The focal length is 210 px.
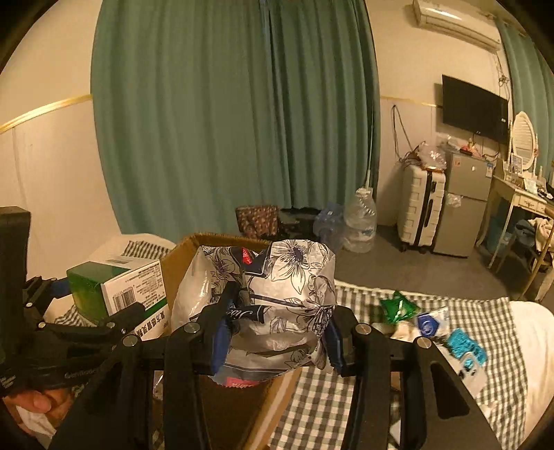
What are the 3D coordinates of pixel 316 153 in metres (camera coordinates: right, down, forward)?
(0.363, -0.717, 1.823)

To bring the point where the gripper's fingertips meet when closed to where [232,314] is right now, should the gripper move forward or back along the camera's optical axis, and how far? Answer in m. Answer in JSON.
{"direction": "back", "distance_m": 0.038}

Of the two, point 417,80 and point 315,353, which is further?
point 417,80

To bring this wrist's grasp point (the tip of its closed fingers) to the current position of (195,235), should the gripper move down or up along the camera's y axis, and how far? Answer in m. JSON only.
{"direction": "up", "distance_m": 0.032}

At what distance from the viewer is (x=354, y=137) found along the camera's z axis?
1.62 meters

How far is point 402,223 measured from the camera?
142.1 centimetres

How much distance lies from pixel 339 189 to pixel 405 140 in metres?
0.78

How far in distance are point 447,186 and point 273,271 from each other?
61.92 inches

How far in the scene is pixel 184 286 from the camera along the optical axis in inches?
4.90

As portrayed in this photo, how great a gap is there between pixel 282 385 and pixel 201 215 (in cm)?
111.6

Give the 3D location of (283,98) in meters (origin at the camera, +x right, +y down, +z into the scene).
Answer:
(0.062, -1.203, 1.652)

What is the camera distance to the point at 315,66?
1.42 meters

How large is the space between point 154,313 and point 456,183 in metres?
1.64

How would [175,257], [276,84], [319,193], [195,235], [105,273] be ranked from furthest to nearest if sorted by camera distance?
1. [319,193]
2. [276,84]
3. [195,235]
4. [175,257]
5. [105,273]

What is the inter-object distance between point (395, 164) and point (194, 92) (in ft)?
5.17

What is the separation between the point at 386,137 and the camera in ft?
4.80

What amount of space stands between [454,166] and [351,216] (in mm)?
843

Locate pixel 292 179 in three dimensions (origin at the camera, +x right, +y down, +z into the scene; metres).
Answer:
(0.149, -0.510, 2.005)

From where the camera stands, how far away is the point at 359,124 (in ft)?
5.06

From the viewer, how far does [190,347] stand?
6.6 centimetres

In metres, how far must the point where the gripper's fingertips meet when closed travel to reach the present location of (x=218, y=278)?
0.04

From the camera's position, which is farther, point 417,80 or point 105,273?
point 417,80

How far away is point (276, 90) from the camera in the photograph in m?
1.60

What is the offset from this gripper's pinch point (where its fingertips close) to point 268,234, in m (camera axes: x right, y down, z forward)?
(-0.060, -0.020, 1.438)

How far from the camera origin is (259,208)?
1701 mm

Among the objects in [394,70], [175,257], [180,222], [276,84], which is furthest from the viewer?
[276,84]

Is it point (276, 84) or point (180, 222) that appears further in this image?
point (276, 84)
